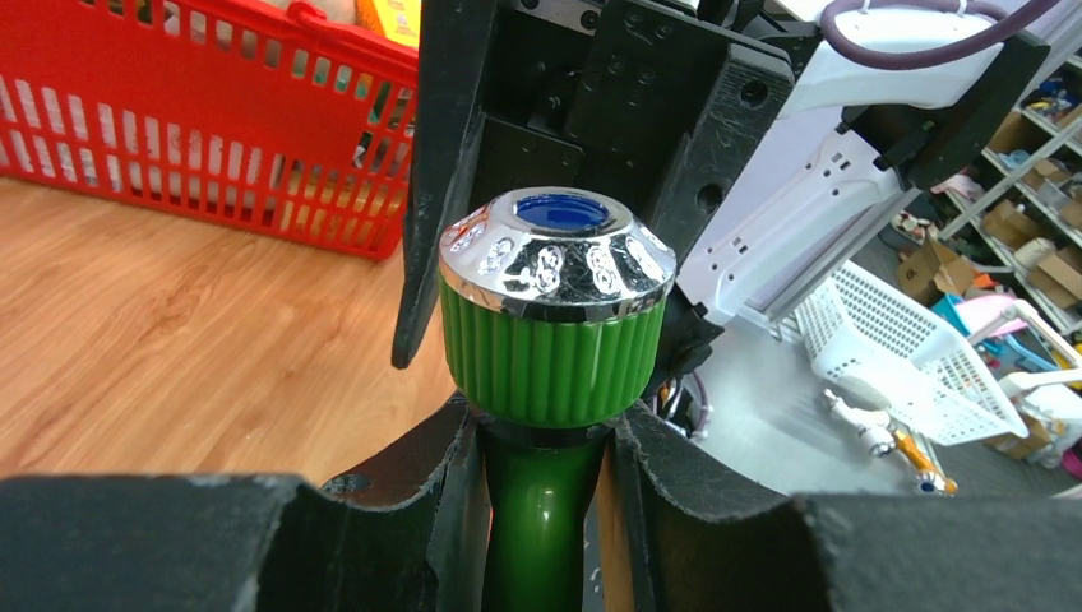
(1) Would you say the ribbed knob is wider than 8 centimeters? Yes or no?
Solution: no
